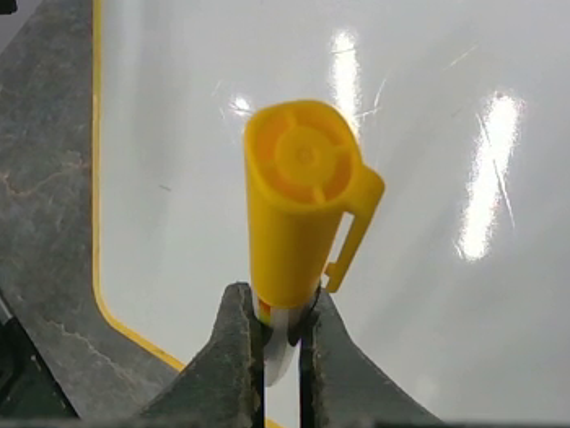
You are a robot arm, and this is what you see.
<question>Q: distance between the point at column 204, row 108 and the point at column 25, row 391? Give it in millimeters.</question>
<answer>Around 275 millimeters</answer>
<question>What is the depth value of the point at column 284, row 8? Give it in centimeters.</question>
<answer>Around 27.7 centimeters</answer>
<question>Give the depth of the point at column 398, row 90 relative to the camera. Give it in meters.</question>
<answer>Around 0.246 meters</answer>
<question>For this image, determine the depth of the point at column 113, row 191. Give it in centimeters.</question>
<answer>Around 39.2 centimeters</answer>
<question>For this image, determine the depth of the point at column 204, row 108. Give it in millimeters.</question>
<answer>Around 323 millimeters</answer>
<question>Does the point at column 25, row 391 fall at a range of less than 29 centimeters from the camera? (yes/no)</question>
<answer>No</answer>
